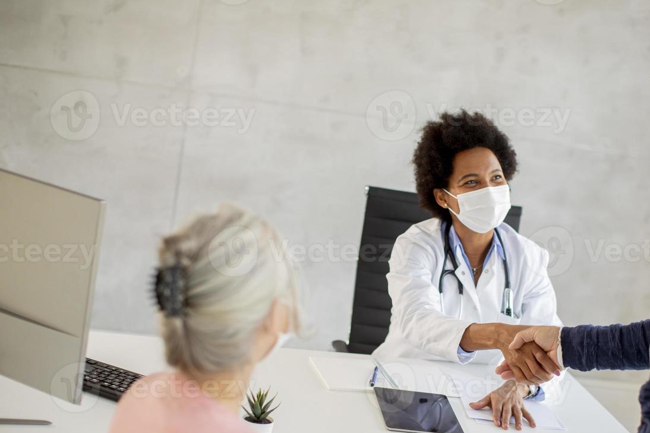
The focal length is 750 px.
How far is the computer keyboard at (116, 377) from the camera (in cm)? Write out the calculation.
Edge pixels: (86, 359), (141, 377)
Physical size parallel to the image plane ≈ 13.6 cm
Size in the image = √((141 − 86)² + (377 − 359)²) = 58 px
Distance = focal length × physical size / size in the image = 750 × 13.6 / 58 = 175.9 cm
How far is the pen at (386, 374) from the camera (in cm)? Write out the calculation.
Edge pixels: (373, 360), (396, 389)
Physical size parallel to the image plane ≈ 10.3 cm
Size in the image = √((396 − 373)² + (389 − 360)²) = 37 px
Distance = focal length × physical size / size in the image = 750 × 10.3 / 37 = 208.8 cm
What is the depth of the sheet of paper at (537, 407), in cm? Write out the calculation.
Edge pixels: (447, 374), (564, 429)
Physical size parallel to the image plane ≈ 35.6 cm
Size in the image = √((564 − 447)² + (429 − 374)²) = 129 px
Distance = focal length × physical size / size in the image = 750 × 35.6 / 129 = 207.0 cm
